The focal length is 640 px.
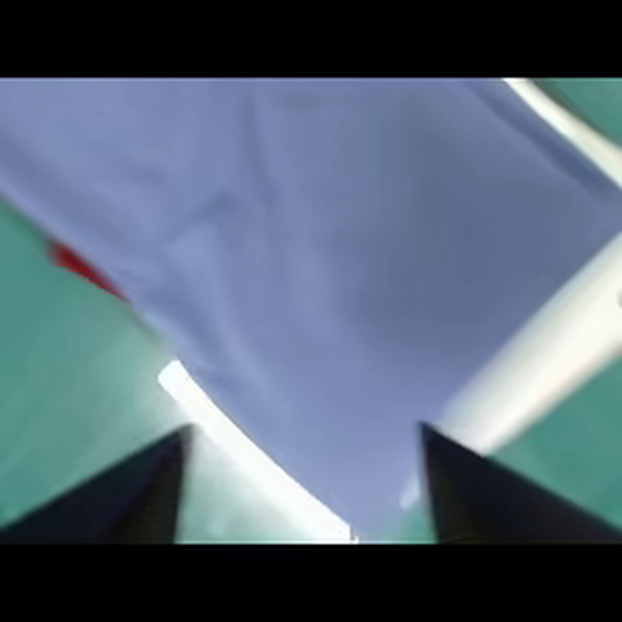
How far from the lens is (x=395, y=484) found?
392 millimetres

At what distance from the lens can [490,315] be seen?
360mm

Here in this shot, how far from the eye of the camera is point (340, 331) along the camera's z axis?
377 mm

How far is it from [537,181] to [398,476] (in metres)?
0.186

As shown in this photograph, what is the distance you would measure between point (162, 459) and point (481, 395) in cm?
27.6

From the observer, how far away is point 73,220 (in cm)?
40.4

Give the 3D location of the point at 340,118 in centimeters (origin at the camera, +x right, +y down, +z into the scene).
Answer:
(3.9, -12.7, 35.6)

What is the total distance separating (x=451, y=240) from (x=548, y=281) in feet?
0.188

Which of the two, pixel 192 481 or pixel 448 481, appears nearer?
pixel 448 481

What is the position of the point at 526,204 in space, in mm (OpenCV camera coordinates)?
(138, -77, 345)

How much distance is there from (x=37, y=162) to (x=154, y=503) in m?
0.329

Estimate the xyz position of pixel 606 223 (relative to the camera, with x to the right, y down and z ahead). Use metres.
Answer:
(0.178, -0.065, 0.339)

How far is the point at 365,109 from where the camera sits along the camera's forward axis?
352 mm

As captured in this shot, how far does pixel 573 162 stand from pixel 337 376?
17.2 centimetres

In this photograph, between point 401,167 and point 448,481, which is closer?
point 448,481

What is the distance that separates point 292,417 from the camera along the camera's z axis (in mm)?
396

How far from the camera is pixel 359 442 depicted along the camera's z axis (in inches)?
15.35

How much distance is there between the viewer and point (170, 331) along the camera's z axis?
404 mm

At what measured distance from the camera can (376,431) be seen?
38.6 cm

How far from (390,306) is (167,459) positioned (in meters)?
0.248
